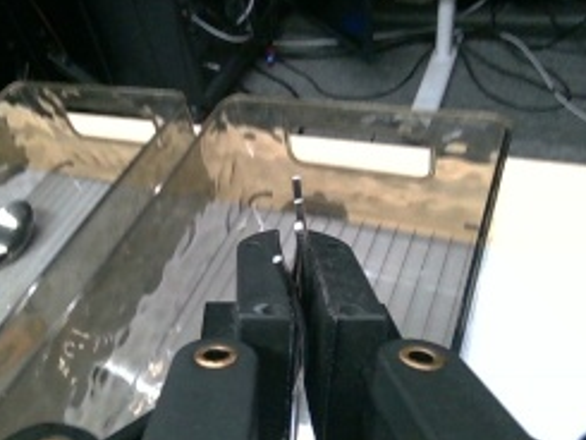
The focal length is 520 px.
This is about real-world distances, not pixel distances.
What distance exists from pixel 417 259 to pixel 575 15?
1666mm

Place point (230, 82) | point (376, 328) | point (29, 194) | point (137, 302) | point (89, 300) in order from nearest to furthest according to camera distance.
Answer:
point (376, 328) → point (89, 300) → point (137, 302) → point (29, 194) → point (230, 82)

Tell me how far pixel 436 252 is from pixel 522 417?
0.313ft

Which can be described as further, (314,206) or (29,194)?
(29,194)

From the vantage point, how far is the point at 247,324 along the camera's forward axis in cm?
7.4

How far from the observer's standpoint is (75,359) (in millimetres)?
221

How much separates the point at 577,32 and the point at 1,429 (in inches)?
70.17

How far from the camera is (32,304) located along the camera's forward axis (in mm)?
221

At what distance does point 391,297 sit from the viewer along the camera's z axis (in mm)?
281

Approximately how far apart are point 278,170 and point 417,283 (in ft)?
0.35

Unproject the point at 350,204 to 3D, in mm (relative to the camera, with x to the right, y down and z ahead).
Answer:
(34, -9, 318)

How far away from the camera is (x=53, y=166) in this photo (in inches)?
15.94

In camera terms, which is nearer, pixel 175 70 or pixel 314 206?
pixel 314 206

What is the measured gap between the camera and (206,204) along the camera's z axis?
30.6cm

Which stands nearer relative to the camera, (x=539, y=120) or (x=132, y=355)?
(x=132, y=355)

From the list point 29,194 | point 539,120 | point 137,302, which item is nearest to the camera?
point 137,302

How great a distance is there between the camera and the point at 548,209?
32.0 centimetres

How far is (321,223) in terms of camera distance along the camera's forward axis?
0.33m

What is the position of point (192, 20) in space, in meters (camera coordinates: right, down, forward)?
(-0.281, -0.557, 1.441)

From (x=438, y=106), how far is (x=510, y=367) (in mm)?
1293

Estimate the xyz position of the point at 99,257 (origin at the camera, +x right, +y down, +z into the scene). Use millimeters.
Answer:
(-98, 19, 254)

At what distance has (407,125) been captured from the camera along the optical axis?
0.27 meters

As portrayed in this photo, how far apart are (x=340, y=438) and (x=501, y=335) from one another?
0.20 meters
